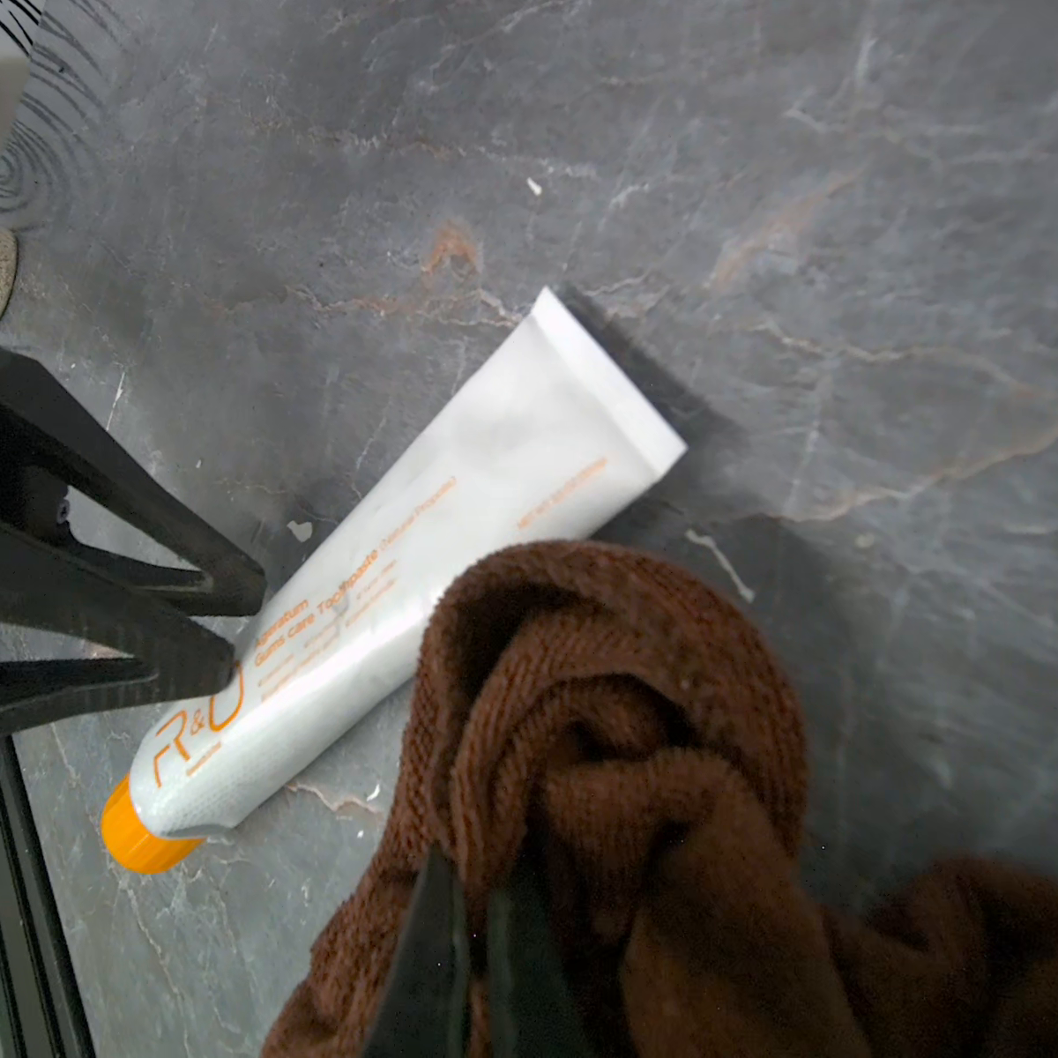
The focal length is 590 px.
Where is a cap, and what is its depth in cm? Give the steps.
Pixel: (137, 828)
Endpoints: (106, 804), (176, 864)
Size in the image = sqrt((176 - 106)^2 + (864 - 804)^2) = 92 px
Real size: about 2.4 cm
Distance from the camera = focal length * real size / size in the image = 590 * 2.4 / 92 = 15.4 cm
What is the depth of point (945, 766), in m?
0.083
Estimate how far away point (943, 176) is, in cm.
9.2
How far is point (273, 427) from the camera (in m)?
0.188
